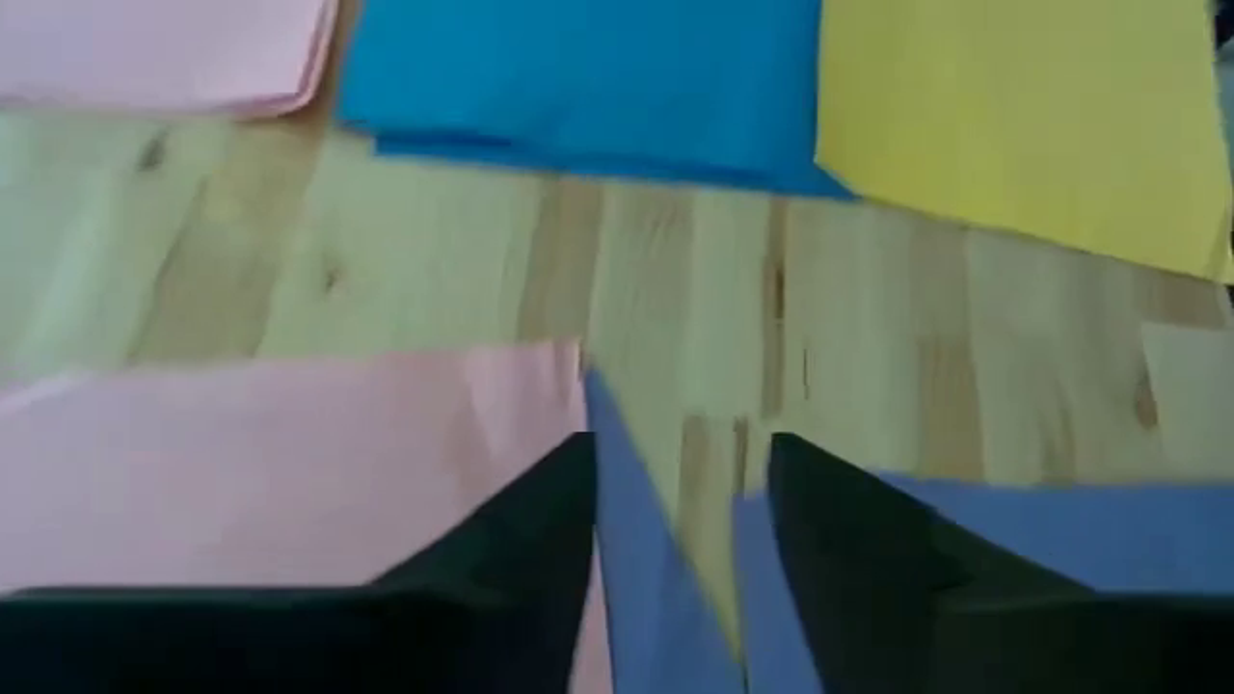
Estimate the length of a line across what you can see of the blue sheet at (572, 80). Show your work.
True size ≈ 23.6 cm
Opposite edges: (345, 63), (814, 98)
Apparent size = √((814 - 345)² + (98 - 63)²) = 470 px
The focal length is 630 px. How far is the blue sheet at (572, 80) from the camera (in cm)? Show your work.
Depth = focal length · true size / apparent size = 630 · 23.6 / 470 = 31.6 cm
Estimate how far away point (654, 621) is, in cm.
23.2
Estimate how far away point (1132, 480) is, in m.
0.272
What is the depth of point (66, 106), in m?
0.277
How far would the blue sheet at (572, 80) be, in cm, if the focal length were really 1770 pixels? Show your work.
Depth = focal length · true size / apparent size = 1770 · 23.6 / 470 = 88.9 cm
